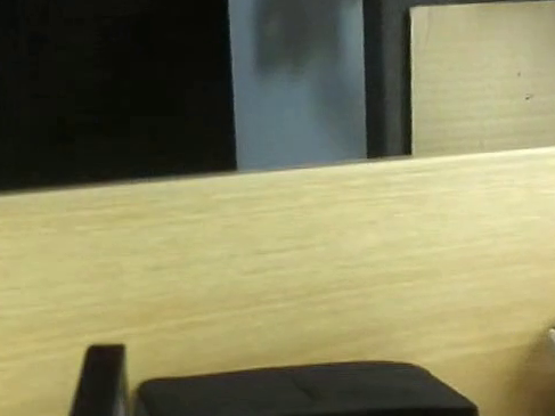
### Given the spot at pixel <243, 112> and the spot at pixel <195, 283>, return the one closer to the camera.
the spot at pixel <195, 283>

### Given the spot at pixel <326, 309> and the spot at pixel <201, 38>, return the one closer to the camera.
the spot at pixel <326, 309>

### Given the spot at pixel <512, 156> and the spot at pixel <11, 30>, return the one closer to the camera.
the spot at pixel <512, 156>

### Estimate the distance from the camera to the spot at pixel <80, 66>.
114.7 centimeters

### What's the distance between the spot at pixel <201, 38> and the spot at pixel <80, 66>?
17.3 centimeters

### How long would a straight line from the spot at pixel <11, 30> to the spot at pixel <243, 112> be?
33.0 centimeters

